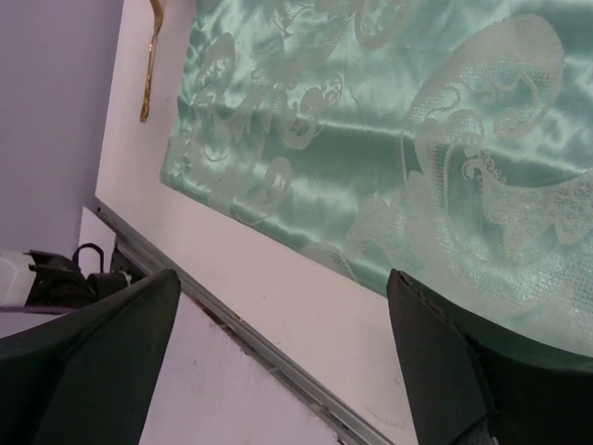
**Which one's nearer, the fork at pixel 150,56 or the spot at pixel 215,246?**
the spot at pixel 215,246

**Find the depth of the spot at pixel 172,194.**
0.542 m

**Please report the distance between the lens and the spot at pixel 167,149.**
0.558 m

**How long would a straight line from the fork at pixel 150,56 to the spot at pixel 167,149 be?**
0.174 m

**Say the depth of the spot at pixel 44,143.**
0.744 m

